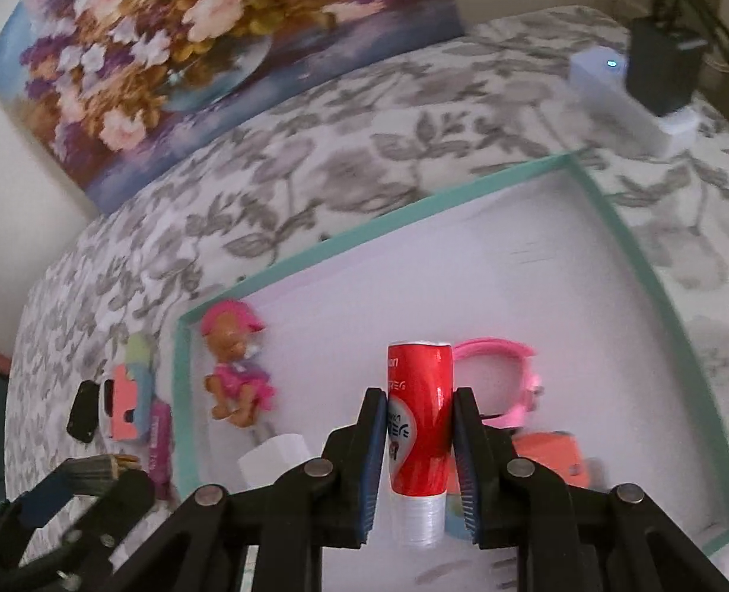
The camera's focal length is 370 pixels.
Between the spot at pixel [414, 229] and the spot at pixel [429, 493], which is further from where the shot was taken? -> The spot at pixel [414, 229]
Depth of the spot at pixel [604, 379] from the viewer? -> 14.8 centimetres
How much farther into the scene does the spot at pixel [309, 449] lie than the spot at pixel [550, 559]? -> 15.2 centimetres
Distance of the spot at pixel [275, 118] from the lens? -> 36.7 centimetres
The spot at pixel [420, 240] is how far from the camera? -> 22.0 centimetres
